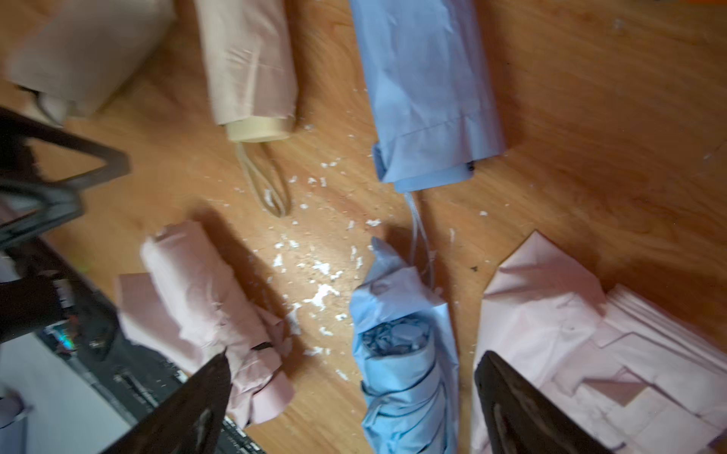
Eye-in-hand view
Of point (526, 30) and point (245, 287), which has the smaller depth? I'd say point (526, 30).
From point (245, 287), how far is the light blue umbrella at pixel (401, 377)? ~171 mm
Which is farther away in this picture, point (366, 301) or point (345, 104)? Point (345, 104), I'd say.
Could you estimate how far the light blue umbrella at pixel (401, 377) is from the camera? It's roughly 159 mm from the lens.
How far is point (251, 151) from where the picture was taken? Depth: 232 mm.
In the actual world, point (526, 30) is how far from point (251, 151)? Around 223 mm, point to point.
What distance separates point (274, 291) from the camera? Approximately 245 mm.
